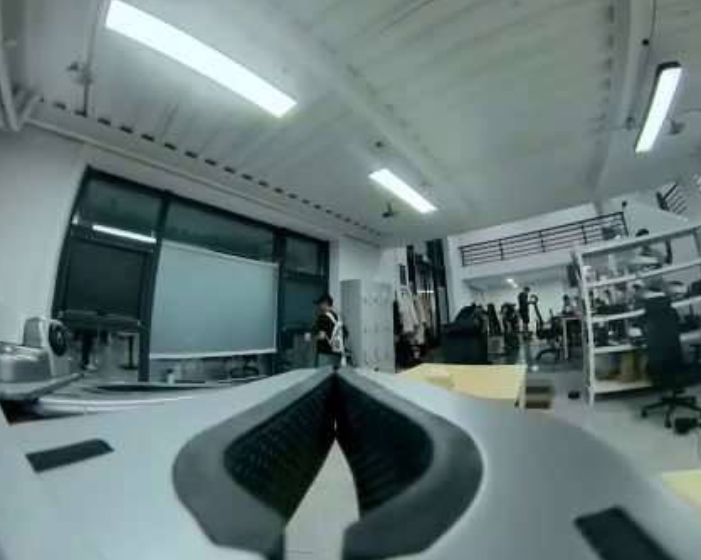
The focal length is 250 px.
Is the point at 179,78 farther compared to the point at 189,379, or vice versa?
the point at 189,379

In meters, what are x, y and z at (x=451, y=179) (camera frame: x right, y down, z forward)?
(1.254, -1.210, 2.862)

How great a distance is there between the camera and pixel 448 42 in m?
1.151

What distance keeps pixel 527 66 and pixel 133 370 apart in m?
4.334

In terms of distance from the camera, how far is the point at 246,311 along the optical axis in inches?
122.96

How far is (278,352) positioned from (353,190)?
2.374 meters

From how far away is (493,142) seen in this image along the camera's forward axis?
6.967 ft

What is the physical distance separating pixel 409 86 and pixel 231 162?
1.970 meters

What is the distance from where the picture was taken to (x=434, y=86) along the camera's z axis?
1.525m

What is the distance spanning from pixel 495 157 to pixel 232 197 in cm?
301.2

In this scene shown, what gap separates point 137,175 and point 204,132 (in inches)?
37.39

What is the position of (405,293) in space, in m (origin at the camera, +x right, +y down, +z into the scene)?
(1.089, 0.275, 4.999)

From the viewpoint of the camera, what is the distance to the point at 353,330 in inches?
145.99

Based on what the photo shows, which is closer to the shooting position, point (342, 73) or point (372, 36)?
point (372, 36)

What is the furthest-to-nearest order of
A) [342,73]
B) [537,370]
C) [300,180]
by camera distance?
[537,370], [300,180], [342,73]

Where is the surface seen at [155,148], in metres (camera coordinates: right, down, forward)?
(-1.965, -1.264, 1.943)

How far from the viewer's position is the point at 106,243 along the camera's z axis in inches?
74.37

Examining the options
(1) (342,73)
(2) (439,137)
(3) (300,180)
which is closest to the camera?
(1) (342,73)

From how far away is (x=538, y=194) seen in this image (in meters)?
3.134

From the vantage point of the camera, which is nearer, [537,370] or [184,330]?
[184,330]

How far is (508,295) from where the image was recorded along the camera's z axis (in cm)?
569.6

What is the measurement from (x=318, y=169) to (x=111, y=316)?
265.8cm

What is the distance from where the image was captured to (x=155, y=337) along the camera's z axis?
2.245 metres
